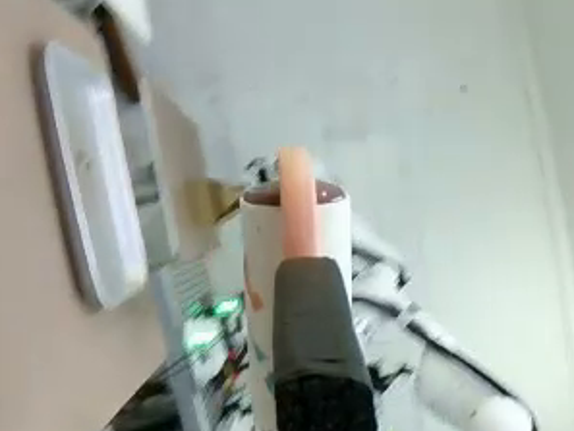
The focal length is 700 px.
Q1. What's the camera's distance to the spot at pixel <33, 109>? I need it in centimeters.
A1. 82.2cm

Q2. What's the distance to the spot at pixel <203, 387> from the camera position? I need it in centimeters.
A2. 225.5cm

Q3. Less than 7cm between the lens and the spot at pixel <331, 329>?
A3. nope

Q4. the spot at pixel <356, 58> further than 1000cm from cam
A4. nope

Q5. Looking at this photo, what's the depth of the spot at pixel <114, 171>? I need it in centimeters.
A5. 115.5cm

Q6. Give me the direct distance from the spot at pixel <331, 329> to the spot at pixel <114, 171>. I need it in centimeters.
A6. 106.2cm

